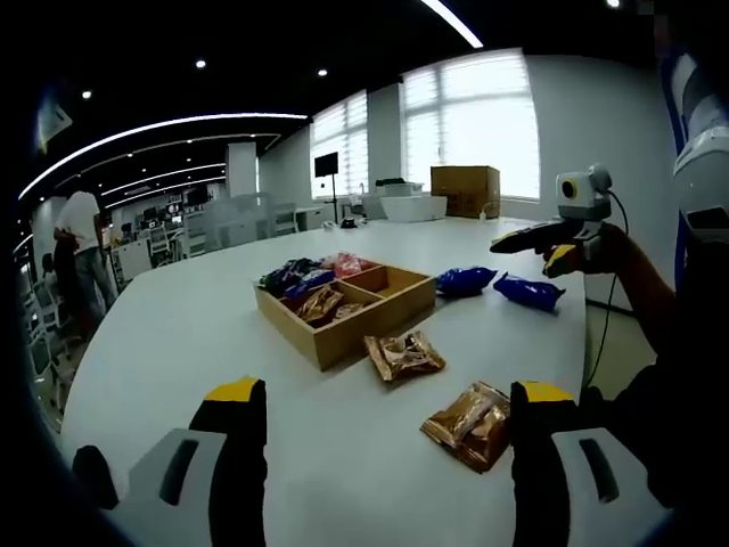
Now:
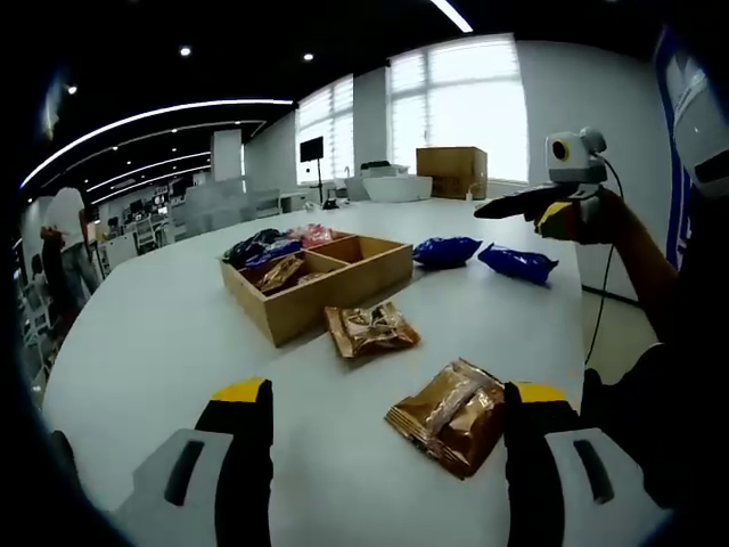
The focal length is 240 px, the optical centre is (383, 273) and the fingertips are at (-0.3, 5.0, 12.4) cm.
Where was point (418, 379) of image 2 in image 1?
[446, 397]
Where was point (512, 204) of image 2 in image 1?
[524, 240]
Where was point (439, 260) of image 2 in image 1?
[458, 290]
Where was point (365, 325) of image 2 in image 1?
[399, 352]
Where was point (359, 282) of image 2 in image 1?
[391, 312]
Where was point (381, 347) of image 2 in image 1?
[414, 371]
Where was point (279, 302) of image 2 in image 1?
[326, 334]
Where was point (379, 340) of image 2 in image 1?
[413, 365]
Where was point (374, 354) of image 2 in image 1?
[407, 377]
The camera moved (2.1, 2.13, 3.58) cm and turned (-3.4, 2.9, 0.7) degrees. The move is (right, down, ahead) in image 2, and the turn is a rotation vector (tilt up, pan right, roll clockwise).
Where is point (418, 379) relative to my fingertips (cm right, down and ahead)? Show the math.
Match in image 1: (446, 397)
Lens distortion: too large to triangulate
Estimated depth ≈ 16.0 cm
Right of the camera ≈ 2.6 cm
Down from the camera ≈ 7.6 cm
From the fingertips = (right, down, depth) - fingertips = (2.6, 7.6, 16.0) - (-0.3, 5.0, 12.4) = (2.9, 2.6, 3.6) cm
Between the fingers? no
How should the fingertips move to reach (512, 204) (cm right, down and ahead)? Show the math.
Match in image 1: (524, 240)
Lens distortion: too large to triangulate
Estimated depth ≈ 27.4 cm
Right of the camera ≈ 17.0 cm
Down from the camera ≈ -9.1 cm
From the fingertips = (right, down, depth) - fingertips = (17.0, -9.1, 27.4) - (-0.3, 5.0, 12.4) = (17.3, -14.1, 15.0) cm
Between the fingers? no
